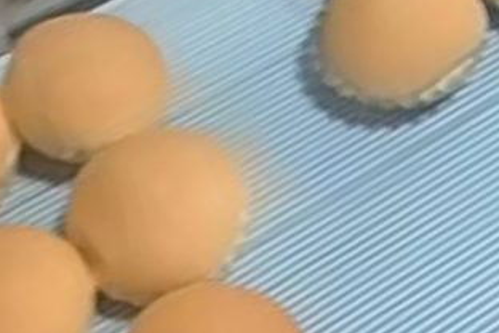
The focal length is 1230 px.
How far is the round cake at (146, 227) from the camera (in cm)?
63.1
